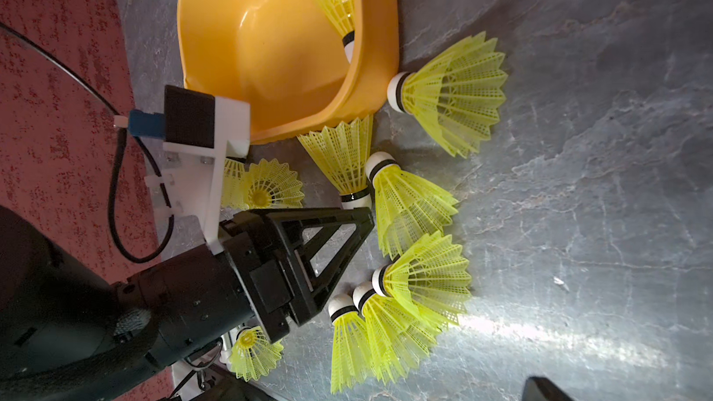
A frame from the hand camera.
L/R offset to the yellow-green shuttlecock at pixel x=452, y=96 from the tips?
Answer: 4.5 cm to the right, more or less.
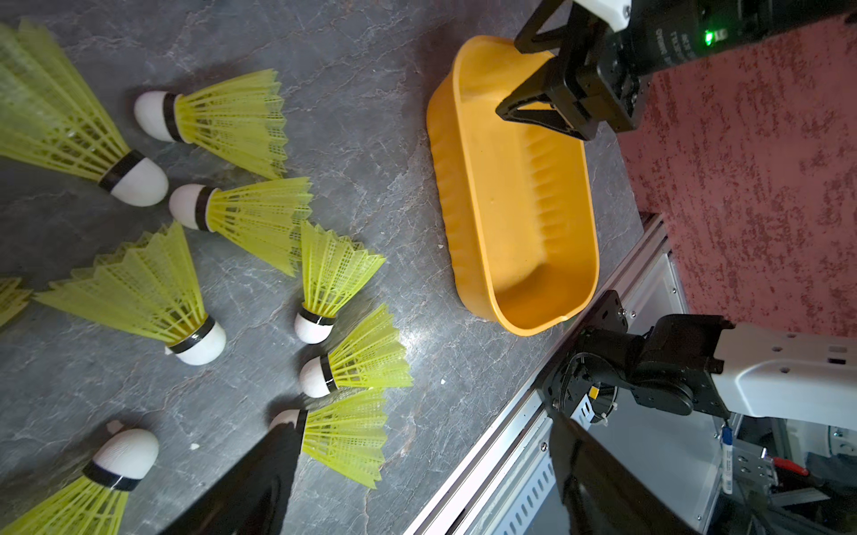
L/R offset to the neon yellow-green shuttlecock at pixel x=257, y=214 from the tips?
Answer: 10.3 cm to the left, more or less.
